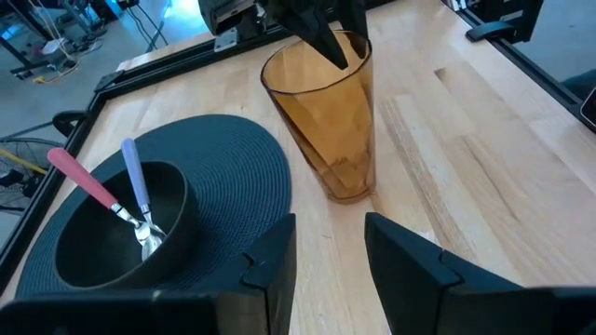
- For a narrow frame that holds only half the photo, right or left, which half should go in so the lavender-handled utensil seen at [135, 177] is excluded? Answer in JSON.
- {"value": "right"}
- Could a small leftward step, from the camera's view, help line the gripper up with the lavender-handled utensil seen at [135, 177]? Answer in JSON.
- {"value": "yes"}
